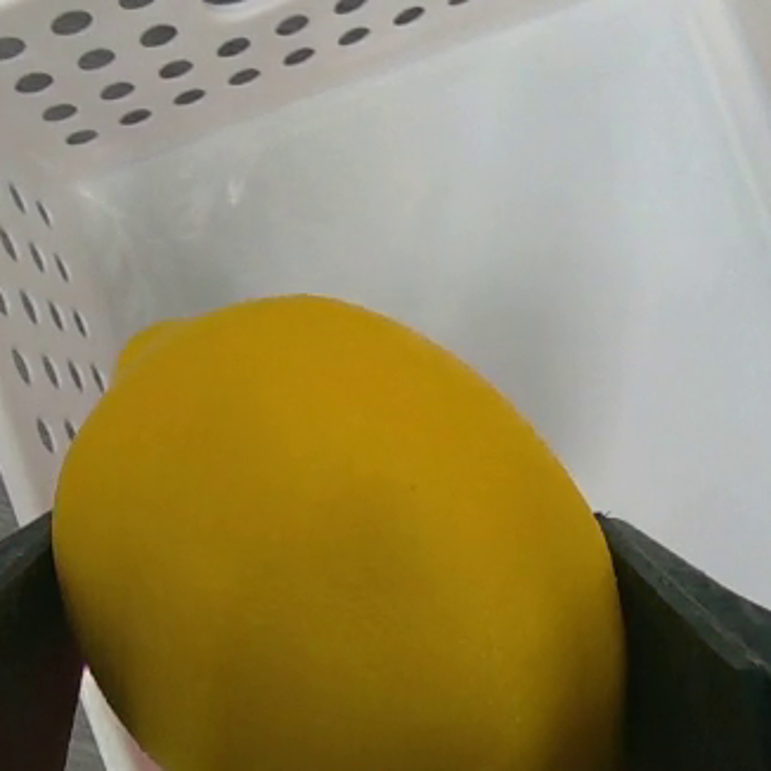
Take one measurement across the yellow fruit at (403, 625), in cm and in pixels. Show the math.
Physical size ≈ 7.6 cm
Edges: (81, 432), (616, 753)
Apparent size = √((616 − 81)² + (753 − 432)²) = 624 px
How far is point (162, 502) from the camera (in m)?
0.103
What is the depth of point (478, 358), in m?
0.251
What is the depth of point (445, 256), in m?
0.252
